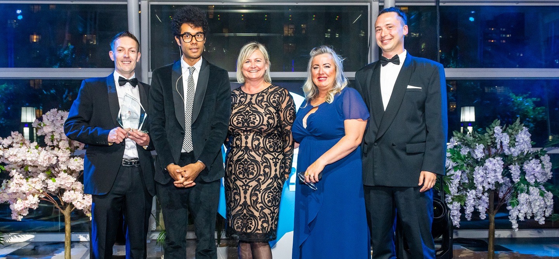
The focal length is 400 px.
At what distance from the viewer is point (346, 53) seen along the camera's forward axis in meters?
4.46

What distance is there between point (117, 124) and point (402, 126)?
71.4 inches

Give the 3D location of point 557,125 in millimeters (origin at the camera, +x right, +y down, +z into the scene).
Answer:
(3219, -52, 4680)

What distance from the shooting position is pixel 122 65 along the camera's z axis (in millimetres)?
2682

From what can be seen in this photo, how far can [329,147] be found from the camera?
2492 mm

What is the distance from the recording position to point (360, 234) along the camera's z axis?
2455 mm

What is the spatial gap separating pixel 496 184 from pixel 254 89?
2.39 meters

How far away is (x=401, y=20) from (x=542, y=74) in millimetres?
2821

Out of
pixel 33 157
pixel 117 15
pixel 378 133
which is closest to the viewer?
pixel 378 133

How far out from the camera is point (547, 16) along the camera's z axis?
4684 mm

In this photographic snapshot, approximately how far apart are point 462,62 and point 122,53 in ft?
12.1

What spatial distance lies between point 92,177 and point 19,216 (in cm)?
142

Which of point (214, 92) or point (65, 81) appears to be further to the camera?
point (65, 81)

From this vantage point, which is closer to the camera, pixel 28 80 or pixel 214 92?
pixel 214 92

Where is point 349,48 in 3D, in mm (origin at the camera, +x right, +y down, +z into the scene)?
(772, -891, 4453)

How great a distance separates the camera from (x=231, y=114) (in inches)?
105

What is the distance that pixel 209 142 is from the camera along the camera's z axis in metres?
2.44

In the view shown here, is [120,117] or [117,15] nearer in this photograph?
[120,117]

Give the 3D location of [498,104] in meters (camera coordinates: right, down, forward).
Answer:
(2.52, -0.28, 4.66)

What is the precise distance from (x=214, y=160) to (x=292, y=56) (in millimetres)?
2304

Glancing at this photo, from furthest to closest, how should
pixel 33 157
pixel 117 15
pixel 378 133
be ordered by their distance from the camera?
1. pixel 117 15
2. pixel 33 157
3. pixel 378 133

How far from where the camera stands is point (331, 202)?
8.12 feet

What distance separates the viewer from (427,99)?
97.0 inches
